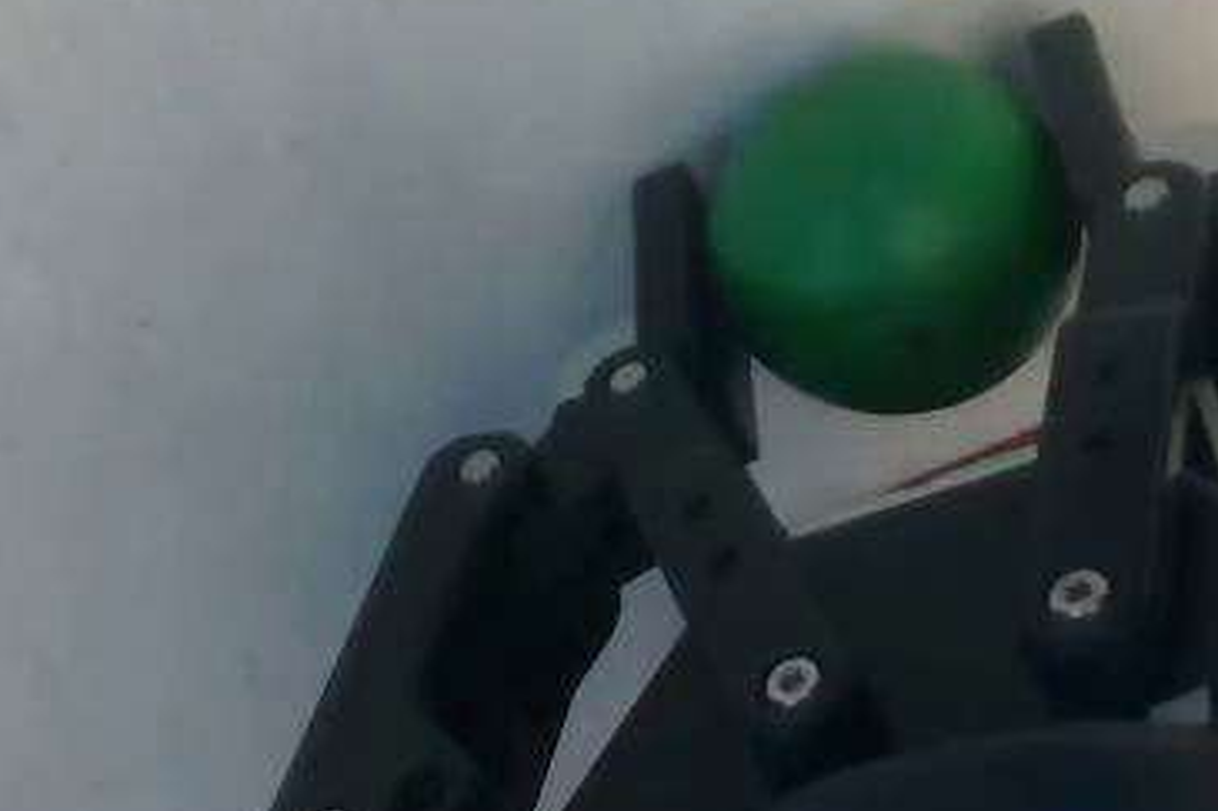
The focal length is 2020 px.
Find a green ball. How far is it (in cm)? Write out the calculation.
Location: (892, 225)
Opposite edges: (828, 60), (957, 404)
Apparent span = sqrt((957 - 828)^2 + (404 - 60)^2) = 367 px
True span: about 4.5 cm
Depth = focal length * true span / apparent span = 2020 * 4.5 / 367 = 24.8 cm
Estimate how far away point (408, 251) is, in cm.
27.0
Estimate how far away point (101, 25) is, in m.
0.25
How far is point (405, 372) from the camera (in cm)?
28.2
